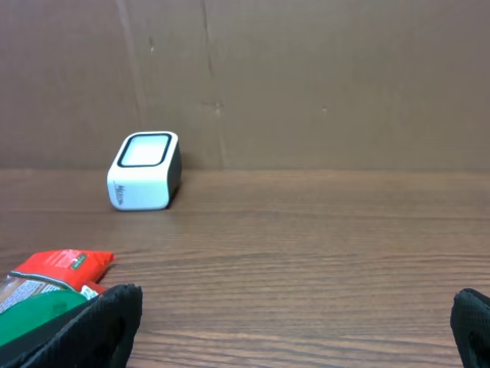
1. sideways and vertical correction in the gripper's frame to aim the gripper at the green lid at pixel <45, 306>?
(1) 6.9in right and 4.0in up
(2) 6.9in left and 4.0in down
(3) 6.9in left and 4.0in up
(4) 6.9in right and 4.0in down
(2) 6.9in left and 4.0in down
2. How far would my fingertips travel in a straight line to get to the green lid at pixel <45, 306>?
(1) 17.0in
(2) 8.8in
(2) 8.8in
